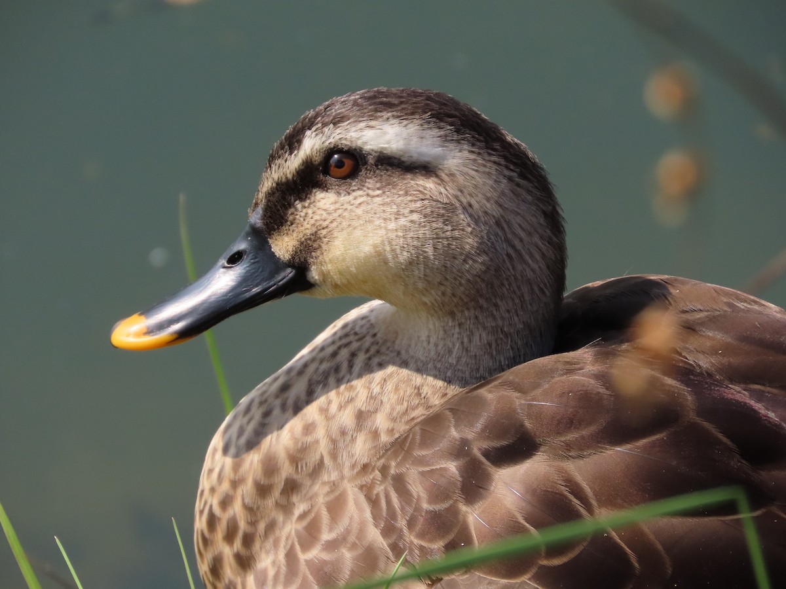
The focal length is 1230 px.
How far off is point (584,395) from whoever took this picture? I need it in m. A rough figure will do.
About 0.29 m.
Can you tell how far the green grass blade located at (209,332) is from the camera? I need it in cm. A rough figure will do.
About 35 cm.
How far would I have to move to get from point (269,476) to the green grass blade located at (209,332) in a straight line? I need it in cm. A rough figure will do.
About 5 cm.
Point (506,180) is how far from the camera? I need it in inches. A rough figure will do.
About 12 in.
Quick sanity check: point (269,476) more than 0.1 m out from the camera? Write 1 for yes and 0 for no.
1
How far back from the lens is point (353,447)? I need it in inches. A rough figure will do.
About 12 in.
